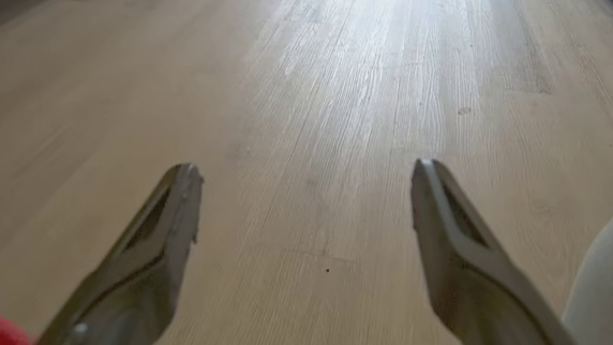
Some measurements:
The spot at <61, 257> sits 80.6cm from the camera.
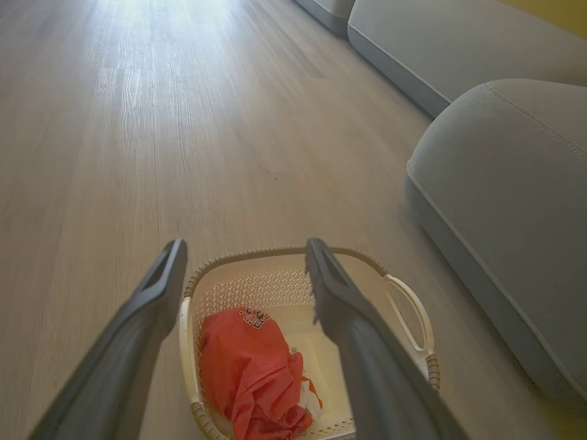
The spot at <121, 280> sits 50.8cm from the camera.
